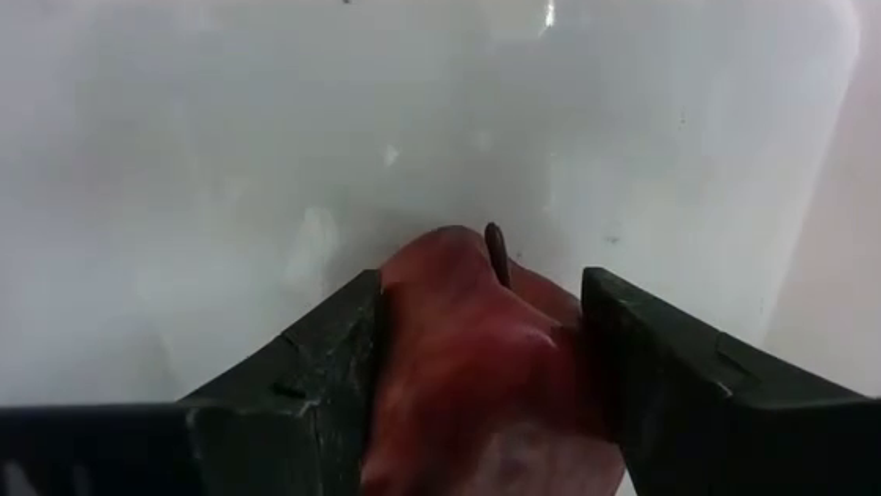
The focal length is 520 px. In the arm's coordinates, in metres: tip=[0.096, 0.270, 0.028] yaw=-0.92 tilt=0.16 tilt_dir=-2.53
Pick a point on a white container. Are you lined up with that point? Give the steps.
White container: at (241, 107)
Where the gripper would land: (495, 298)
Error right in the picture ≈ -0.055 m
Error up in the picture ≈ 0.033 m
Picture right, in the arm's axes = (cos(yaw), sin(yaw)) = (cos(-0.92), sin(-0.92)) = (0.606, -0.796)
Picture up, in the arm's axes = (-sin(yaw), cos(yaw)) = (0.796, 0.606)
Move = error right * picture right + error up * picture up = -0.055 * (0.606, -0.796) + 0.033 * (0.796, 0.606) = (-0.007, 0.064) m
Target = tip + move = (0.096, 0.270) + (-0.007, 0.064) = (0.089, 0.334) m
Distance to move = sqrt((-0.007)^2 + 0.064^2) = 0.064 m
Lined up (within 0.02 m)? 0.064 >= 0.02, so no
